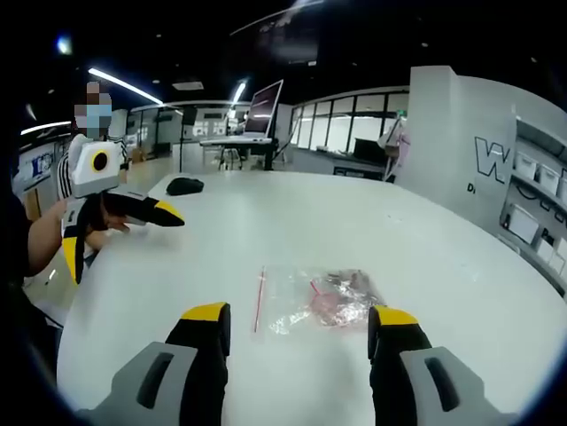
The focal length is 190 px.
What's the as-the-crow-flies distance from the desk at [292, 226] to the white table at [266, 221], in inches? 2.0
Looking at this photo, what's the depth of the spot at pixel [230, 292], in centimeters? 17.7
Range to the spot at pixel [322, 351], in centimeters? 12.9
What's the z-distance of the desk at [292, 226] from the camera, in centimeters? 33.6
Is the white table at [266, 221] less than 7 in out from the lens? no
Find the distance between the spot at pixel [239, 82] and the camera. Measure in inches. 147.7
